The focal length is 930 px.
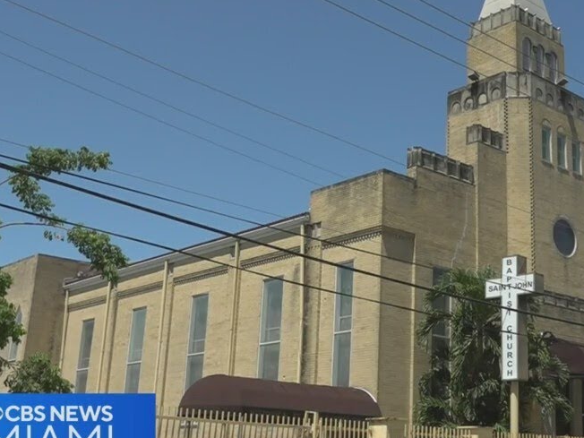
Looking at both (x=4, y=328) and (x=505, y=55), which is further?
(x=505, y=55)

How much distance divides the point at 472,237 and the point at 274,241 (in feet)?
25.8

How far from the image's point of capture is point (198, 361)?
4112cm

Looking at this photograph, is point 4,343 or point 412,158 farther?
point 412,158

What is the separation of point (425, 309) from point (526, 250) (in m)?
6.18

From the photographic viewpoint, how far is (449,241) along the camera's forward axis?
34561mm

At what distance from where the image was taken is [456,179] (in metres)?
35.4

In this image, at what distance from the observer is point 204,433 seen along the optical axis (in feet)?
62.1

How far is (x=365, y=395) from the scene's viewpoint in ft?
102

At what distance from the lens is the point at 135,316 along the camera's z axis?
1815 inches

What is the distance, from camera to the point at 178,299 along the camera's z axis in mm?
43028

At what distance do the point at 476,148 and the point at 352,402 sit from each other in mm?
11704

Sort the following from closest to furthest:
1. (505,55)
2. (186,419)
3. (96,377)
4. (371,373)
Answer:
(186,419) < (371,373) < (505,55) < (96,377)

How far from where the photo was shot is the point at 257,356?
3704cm

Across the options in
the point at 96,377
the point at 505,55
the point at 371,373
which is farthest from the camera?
the point at 96,377

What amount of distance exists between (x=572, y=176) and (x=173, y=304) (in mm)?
18741

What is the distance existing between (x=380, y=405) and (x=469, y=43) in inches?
719

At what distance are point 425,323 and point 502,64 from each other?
13787mm

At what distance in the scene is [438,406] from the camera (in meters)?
30.9

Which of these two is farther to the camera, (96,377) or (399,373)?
(96,377)

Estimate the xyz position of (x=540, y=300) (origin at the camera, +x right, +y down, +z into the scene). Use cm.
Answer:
(878, 290, 3239)

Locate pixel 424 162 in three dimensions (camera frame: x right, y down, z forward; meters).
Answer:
(4.93, -2.11, 34.58)

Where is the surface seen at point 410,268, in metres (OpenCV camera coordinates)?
(4.23, 1.76, 33.14)
